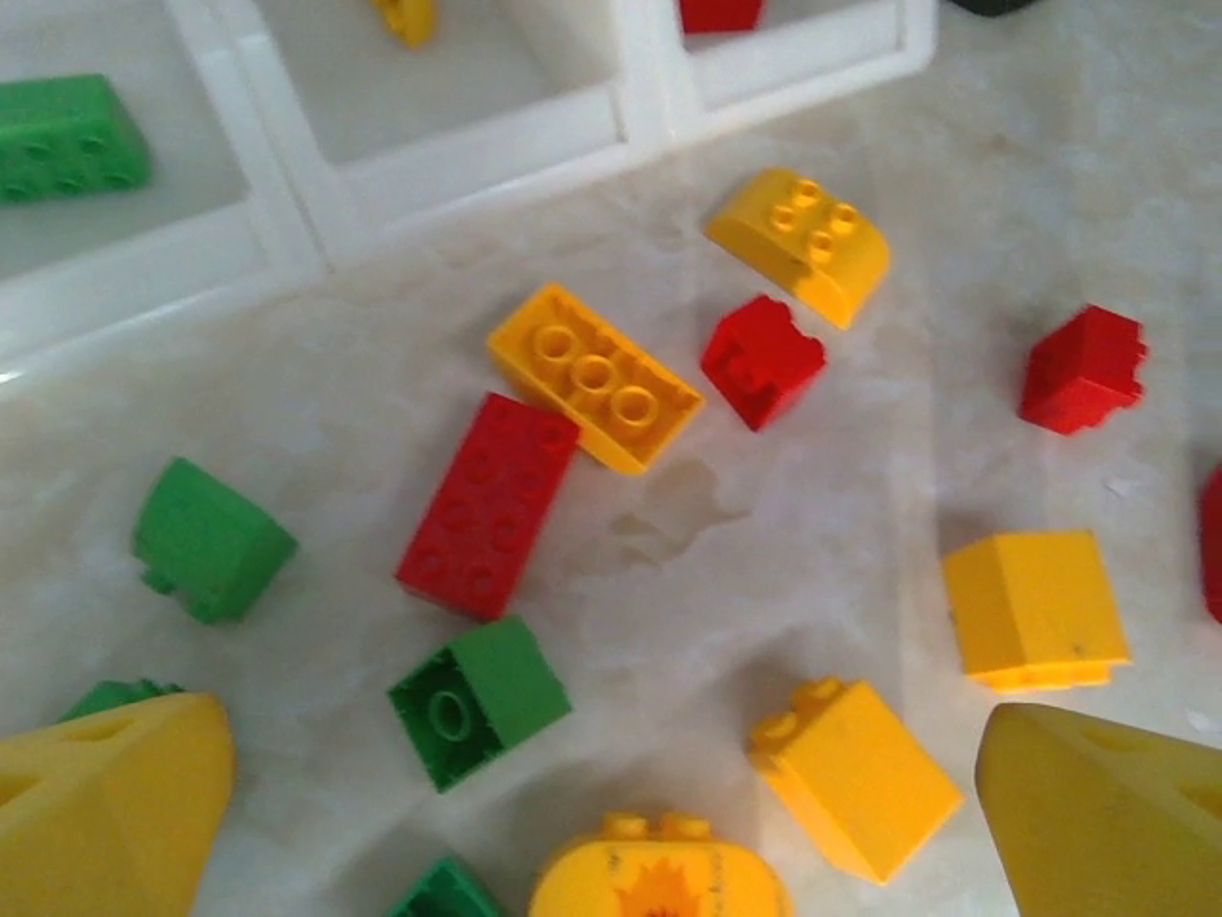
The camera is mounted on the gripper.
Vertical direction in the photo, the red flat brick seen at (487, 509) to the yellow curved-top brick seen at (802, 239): up.
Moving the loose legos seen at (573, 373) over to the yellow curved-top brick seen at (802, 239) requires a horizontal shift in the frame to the right.
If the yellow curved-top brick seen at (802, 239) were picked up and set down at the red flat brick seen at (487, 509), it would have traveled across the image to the left.
